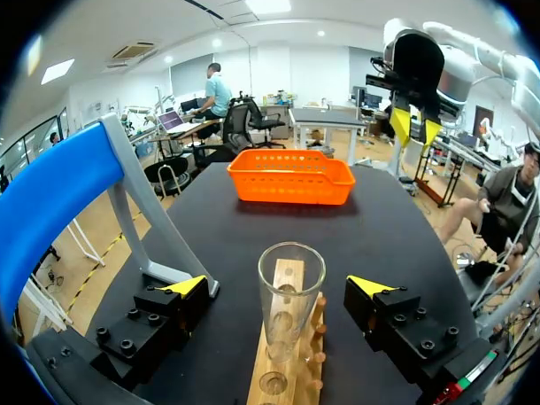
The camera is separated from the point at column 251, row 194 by forty-five centimetres.
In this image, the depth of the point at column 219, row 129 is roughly two hundred forty-five centimetres.
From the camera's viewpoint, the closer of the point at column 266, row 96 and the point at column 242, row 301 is the point at column 242, row 301.
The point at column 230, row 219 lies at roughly forty-one centimetres from the camera.
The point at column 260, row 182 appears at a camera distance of forty-two centimetres.
